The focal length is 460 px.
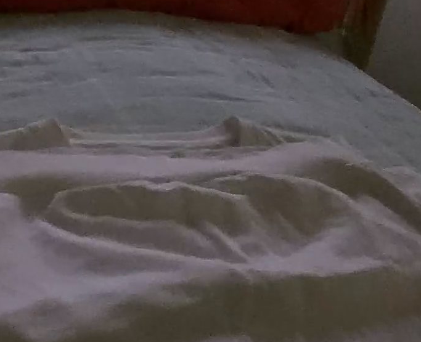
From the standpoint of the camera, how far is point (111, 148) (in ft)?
1.066

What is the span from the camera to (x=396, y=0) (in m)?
1.656

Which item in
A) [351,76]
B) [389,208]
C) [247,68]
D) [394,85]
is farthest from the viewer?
[394,85]

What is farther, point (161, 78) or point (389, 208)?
point (161, 78)

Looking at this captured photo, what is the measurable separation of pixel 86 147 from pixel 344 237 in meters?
0.185

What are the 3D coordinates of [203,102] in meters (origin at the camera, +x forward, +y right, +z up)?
(0.468, -0.006, 0.070)

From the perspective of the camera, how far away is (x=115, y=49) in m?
0.564

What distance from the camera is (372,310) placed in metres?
0.234

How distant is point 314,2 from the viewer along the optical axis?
3.094 feet

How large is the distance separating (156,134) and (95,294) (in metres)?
0.198

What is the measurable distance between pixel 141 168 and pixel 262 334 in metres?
0.134

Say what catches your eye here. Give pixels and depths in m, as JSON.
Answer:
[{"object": "white cotton T-shirt", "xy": [102, 262], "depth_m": 0.215}]

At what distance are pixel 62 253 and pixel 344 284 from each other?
0.486 feet

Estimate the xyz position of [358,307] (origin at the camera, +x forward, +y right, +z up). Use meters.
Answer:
(0.230, 0.082, -0.069)

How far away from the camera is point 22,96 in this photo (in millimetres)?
400

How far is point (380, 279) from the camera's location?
0.812ft

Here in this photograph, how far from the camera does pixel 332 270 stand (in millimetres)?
236

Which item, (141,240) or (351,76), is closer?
(141,240)
